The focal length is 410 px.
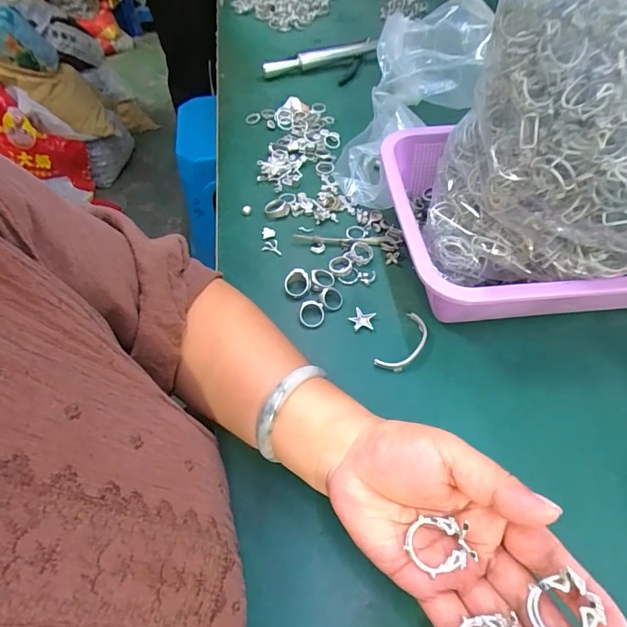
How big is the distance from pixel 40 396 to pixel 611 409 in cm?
39.1

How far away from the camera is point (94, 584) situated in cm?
15.9

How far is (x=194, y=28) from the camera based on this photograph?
0.885 m

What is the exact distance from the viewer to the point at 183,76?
1076mm

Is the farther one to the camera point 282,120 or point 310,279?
point 282,120

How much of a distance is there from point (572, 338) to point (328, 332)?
0.218 m

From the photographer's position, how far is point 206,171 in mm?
996

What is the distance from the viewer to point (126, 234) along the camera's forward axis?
0.280 meters

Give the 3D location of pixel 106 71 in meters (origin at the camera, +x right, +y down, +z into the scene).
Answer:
(-0.789, -0.921, 1.576)

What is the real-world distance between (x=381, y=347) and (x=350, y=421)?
0.134 metres

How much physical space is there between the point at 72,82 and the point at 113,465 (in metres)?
1.599

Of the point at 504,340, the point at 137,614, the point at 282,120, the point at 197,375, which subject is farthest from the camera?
the point at 282,120

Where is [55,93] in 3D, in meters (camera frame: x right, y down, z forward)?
(-0.831, -0.708, 1.330)

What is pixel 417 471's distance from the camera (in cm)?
20.5

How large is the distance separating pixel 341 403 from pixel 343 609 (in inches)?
5.15

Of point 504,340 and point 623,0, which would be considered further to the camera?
point 504,340

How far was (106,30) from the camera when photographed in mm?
2001

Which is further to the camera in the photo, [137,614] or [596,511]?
[596,511]

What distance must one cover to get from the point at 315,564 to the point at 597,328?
0.314 meters

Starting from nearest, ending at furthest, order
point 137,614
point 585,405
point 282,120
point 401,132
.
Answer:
point 137,614 → point 585,405 → point 401,132 → point 282,120

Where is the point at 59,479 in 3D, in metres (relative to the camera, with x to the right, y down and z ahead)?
(-0.099, 0.065, 0.160)

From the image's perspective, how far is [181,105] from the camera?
112.7 cm

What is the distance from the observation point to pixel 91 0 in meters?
1.912
